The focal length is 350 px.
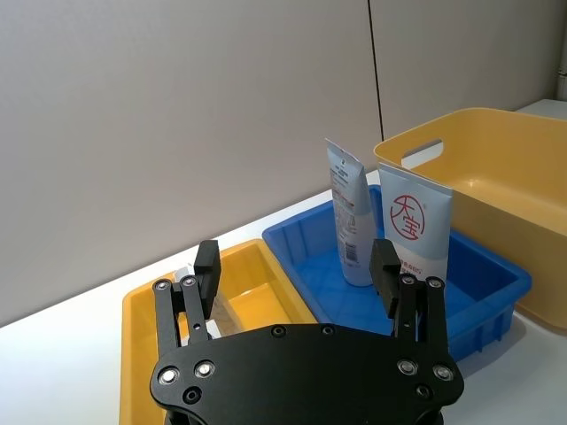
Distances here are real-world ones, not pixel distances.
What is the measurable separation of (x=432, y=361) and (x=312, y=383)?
4.1 cm

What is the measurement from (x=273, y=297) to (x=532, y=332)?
0.280 metres

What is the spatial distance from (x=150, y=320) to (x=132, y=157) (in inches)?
8.60

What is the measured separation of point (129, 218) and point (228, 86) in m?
0.238

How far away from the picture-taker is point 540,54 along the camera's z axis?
2.257 ft

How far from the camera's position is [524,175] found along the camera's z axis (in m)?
0.447

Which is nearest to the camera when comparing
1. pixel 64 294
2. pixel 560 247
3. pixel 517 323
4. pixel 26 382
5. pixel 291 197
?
pixel 560 247

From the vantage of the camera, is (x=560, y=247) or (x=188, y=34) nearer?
(x=560, y=247)

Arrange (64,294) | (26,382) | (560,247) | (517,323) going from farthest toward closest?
(64,294) > (26,382) > (517,323) > (560,247)

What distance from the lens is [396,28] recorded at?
53.3 centimetres

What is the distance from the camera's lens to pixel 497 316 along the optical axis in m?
0.297

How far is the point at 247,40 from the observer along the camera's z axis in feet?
1.559

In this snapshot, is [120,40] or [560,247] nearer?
[560,247]

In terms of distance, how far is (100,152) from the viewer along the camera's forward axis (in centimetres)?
45.2

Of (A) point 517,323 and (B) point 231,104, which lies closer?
(A) point 517,323

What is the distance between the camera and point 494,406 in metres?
0.273

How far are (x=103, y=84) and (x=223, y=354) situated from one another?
417 mm

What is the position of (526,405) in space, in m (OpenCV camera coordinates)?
(0.190, 0.150, 0.268)

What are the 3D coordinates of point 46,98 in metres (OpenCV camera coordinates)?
(-0.274, -0.133, 0.401)

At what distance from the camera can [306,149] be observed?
1.960 feet

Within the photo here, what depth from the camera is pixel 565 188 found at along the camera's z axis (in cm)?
40.9

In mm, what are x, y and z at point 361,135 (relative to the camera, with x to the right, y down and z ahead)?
(146, -143, 638)

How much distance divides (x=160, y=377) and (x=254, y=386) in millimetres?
32
